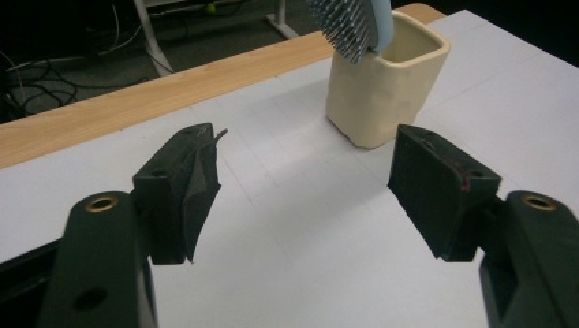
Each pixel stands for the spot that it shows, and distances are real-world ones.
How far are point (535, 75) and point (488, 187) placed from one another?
0.481m

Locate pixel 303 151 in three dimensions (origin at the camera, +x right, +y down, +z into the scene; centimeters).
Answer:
(1.5, -1.4, 31.9)

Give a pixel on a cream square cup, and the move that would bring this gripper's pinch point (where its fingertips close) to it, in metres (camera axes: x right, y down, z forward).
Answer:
[384, 84], offset (0.074, -0.063, 0.140)

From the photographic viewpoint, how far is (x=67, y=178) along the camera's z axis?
28.4cm

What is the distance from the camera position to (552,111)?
1.242ft

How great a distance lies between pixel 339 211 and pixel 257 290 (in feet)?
0.331

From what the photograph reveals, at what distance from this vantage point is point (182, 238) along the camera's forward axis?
8.2 cm

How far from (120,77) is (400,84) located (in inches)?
60.64

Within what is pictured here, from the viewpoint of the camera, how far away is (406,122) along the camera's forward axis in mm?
306

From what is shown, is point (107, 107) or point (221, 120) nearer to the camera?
point (221, 120)

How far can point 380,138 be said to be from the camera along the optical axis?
305mm

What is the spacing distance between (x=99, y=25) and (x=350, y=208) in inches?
71.91

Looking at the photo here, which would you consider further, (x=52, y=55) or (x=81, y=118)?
(x=52, y=55)

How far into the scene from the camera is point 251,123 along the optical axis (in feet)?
1.120

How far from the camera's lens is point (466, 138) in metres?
0.341

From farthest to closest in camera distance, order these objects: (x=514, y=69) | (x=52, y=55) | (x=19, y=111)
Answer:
(x=52, y=55), (x=19, y=111), (x=514, y=69)

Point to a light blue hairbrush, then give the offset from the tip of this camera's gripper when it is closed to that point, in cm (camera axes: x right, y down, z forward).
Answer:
(355,25), offset (4.2, -9.5, 10.4)

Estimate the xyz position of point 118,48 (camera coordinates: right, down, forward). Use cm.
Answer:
(-91.1, -61.4, 155.9)

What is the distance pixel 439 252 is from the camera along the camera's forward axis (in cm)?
8.6
